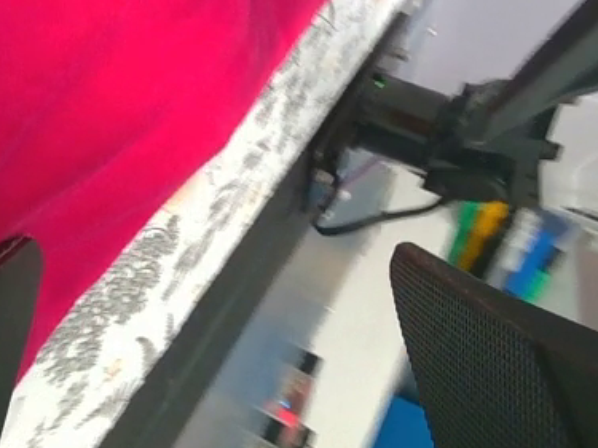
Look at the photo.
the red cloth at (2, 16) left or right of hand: Left
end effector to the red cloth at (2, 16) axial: 0.6 centimeters
